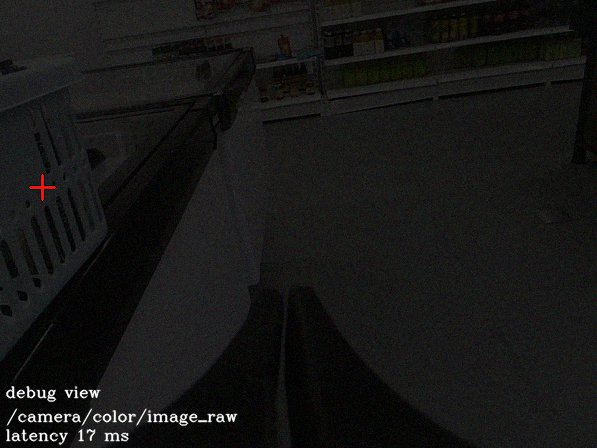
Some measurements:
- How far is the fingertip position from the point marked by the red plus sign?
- 10.4 inches
